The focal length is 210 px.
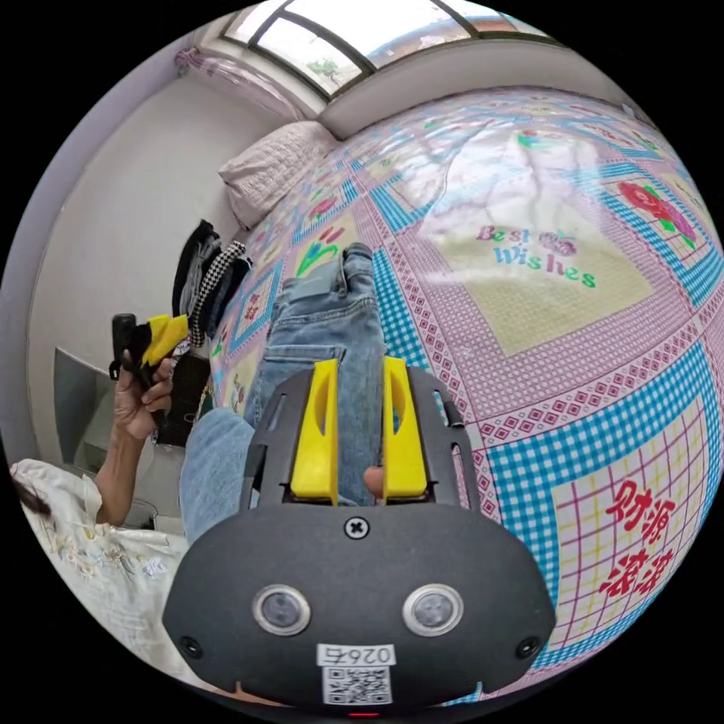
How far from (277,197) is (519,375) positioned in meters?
1.677

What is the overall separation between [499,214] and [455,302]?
0.456 ft

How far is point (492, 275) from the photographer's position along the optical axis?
0.167 meters

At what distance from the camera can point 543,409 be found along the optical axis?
0.372 feet

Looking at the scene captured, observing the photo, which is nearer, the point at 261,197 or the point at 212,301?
the point at 212,301

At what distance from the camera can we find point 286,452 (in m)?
0.069

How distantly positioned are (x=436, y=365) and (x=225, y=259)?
0.765m

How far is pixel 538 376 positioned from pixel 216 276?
84.3 centimetres

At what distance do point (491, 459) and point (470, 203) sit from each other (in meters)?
0.299

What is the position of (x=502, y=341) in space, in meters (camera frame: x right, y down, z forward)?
(0.112, -0.020, 0.147)

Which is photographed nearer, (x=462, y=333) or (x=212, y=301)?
(x=462, y=333)

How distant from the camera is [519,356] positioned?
0.443 ft

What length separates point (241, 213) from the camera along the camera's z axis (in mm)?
1179

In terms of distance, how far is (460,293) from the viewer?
182 millimetres

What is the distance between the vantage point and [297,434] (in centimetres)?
7.5

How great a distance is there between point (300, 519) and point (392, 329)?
194 millimetres

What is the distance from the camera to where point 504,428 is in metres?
0.127

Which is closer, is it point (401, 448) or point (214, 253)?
point (401, 448)

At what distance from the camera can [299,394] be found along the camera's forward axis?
0.091 meters

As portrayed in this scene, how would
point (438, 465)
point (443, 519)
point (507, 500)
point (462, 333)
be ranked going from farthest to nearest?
point (462, 333)
point (507, 500)
point (438, 465)
point (443, 519)

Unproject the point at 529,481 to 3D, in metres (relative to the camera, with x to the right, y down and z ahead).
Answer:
(0.113, 0.078, 0.103)

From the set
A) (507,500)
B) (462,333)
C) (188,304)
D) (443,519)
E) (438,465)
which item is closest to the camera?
(443,519)

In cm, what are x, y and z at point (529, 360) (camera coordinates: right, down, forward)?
(12.4, -0.4, 12.9)
